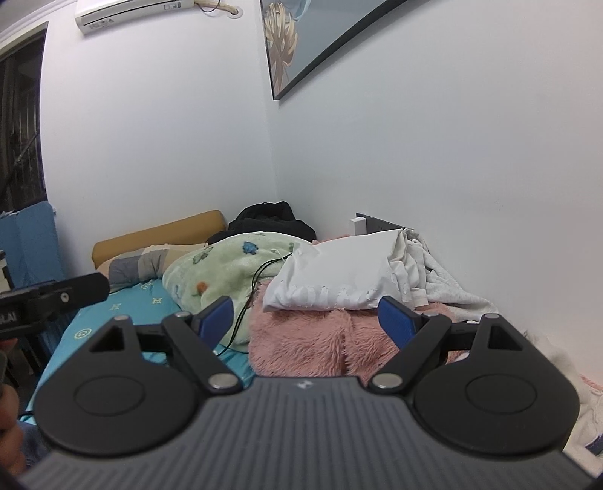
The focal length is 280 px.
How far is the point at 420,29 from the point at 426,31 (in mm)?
17

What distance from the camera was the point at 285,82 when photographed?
1.074 m

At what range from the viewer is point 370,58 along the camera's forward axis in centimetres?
58.2

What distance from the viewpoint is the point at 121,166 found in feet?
4.407

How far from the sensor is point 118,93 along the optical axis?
1.235 meters

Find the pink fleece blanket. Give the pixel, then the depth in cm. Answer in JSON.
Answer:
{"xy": [301, 346], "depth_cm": 38.2}

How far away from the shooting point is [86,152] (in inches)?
48.82

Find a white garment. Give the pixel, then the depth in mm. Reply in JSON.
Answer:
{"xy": [339, 277], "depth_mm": 423}

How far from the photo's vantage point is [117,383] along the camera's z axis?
4.6 centimetres

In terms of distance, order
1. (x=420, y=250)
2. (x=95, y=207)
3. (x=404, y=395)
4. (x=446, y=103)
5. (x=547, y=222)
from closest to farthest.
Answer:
(x=404, y=395) → (x=547, y=222) → (x=446, y=103) → (x=420, y=250) → (x=95, y=207)

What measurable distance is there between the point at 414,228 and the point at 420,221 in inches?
1.11

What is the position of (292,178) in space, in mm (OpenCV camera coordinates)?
(-70, -280, 1375)

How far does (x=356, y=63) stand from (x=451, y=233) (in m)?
0.495

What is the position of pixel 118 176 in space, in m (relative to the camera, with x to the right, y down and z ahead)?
(-1.098, -0.338, 1.348)

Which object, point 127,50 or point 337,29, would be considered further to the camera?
point 127,50

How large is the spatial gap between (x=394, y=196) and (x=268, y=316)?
406mm

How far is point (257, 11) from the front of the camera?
1337 millimetres

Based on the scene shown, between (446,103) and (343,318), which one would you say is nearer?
(343,318)

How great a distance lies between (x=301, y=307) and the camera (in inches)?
16.51
